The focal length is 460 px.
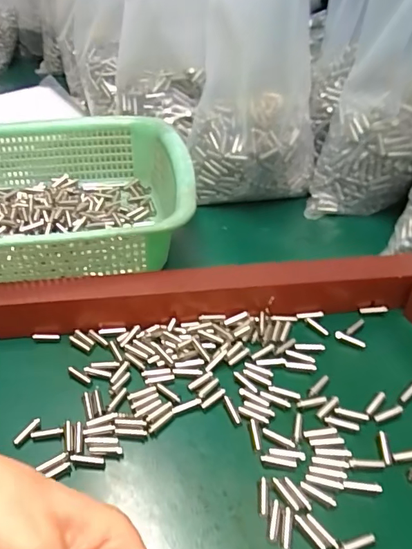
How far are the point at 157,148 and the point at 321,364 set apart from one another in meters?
0.281

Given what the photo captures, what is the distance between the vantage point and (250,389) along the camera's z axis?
318 millimetres

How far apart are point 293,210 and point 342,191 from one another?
0.165ft

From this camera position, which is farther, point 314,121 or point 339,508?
point 314,121

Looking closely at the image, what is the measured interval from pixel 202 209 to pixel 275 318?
18.0 centimetres

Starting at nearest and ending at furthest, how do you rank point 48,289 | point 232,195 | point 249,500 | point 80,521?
point 80,521, point 249,500, point 48,289, point 232,195

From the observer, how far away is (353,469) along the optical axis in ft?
0.907

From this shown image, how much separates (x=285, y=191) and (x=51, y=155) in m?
0.254

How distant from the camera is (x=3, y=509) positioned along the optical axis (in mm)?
178

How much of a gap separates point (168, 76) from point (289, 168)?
17.5cm

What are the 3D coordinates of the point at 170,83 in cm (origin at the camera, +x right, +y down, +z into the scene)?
(-4.1, -21.3, 52.1)

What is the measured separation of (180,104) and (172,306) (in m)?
0.266

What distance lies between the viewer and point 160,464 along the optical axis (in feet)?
0.910

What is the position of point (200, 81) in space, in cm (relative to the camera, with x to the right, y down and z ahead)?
(-0.8, -20.8, 51.0)

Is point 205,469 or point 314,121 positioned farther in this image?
point 314,121

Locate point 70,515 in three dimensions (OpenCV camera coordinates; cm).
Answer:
(-6.0, 10.8, 19.5)

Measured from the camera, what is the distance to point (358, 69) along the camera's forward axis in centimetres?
45.9

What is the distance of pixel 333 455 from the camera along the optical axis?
28.2 cm

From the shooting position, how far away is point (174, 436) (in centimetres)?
29.4

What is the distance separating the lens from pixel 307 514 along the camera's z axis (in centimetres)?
25.5

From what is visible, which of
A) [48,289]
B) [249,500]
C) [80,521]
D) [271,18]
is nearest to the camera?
[80,521]

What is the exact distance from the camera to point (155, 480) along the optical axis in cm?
26.8

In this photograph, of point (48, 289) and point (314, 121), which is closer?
point (48, 289)
